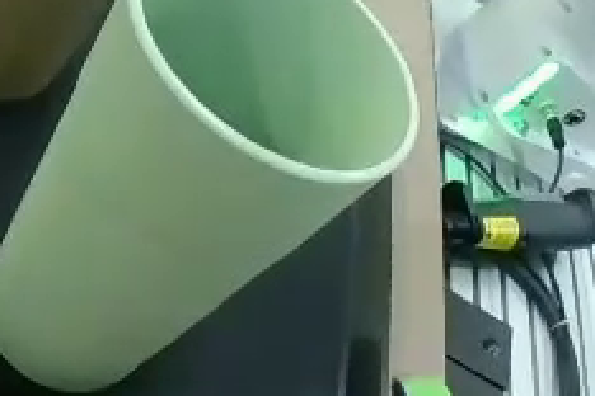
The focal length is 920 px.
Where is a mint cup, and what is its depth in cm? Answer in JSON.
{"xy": [123, 270], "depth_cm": 25.1}
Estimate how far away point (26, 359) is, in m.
0.31
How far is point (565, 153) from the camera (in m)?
0.83
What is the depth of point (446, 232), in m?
0.66
